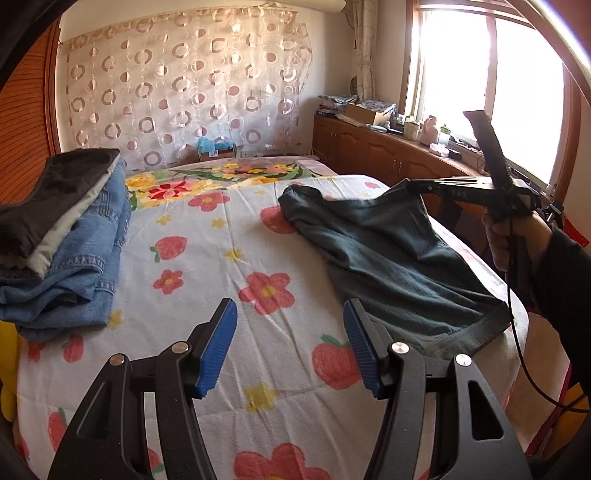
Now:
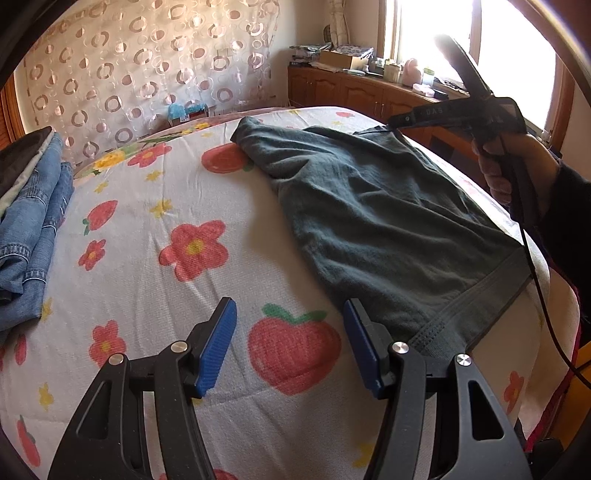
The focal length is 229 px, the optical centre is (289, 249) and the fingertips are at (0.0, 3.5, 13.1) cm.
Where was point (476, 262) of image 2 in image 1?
[462, 316]
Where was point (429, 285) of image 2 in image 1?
[426, 329]
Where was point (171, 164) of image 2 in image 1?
[233, 215]
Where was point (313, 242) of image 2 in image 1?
[350, 296]
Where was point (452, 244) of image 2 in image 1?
[444, 303]
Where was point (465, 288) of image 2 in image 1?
[451, 333]
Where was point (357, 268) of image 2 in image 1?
[379, 317]
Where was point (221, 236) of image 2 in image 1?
[288, 285]
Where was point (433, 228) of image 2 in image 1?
[433, 291]
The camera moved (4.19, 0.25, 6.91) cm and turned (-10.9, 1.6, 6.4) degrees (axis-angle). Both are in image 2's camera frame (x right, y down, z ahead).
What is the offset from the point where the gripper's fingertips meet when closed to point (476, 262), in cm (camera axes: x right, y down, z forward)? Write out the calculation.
Same point in image 1: (462, 316)
Lens distortion: too large to triangulate
Estimated depth ≈ 13.2 cm
Right of the camera ≈ 14.4 cm
Down from the camera ≈ 1.0 cm
From the fingertips = (right, down, depth) − fingertips = (14.4, 1.0, 13.2) − (0.0, 3.5, 13.1) = (14.4, -2.5, 0.1) cm
Between the fingers? no
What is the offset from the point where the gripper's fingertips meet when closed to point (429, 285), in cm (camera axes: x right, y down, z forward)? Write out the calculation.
Same point in image 1: (426, 329)
Lens distortion: too large to triangulate
Estimated depth ≈ 12.1 cm
Right of the camera ≈ 8.6 cm
Down from the camera ≈ 2.3 cm
From the fingertips = (right, down, depth) − fingertips = (8.6, 2.3, 12.1) − (0.0, 3.5, 13.1) = (8.6, -1.2, -1.0) cm
Between the fingers? no
